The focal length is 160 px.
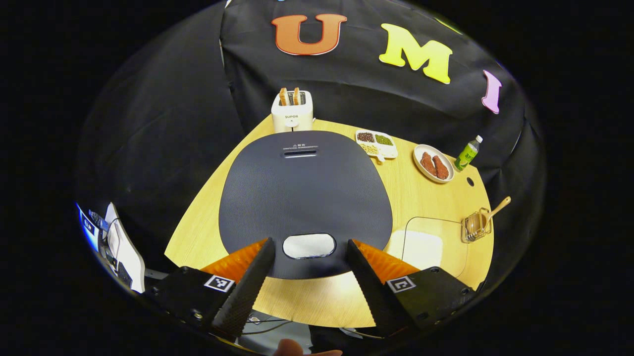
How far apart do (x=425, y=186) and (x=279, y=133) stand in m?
0.433

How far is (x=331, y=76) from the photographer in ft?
1.681

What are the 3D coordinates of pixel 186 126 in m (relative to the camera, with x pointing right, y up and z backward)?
(-0.583, 0.274, -0.491)

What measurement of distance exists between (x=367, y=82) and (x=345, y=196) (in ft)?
1.944

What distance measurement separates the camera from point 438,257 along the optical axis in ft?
0.815

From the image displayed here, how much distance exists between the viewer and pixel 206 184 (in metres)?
0.370

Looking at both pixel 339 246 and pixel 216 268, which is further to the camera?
pixel 339 246

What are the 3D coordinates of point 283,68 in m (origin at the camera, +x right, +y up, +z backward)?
(-0.141, 0.547, -0.505)

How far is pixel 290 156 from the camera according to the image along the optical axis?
8.31 inches

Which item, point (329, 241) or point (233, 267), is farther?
point (329, 241)

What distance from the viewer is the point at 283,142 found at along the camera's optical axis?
228 millimetres

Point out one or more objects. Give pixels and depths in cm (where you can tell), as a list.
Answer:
- chopstick holder (477, 225)
- tabletop (436, 202): 35.4 cm
- rice cooker (304, 198): 17.6 cm
- pale oval button (308, 246): 14.6 cm
- shallow clear container (430, 244)

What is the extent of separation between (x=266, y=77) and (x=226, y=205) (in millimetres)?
691

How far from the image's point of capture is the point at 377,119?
0.615 metres

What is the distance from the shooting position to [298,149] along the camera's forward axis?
220mm

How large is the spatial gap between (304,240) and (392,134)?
2.291 feet

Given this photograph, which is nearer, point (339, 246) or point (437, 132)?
point (339, 246)

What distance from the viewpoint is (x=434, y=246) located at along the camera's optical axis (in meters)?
0.270
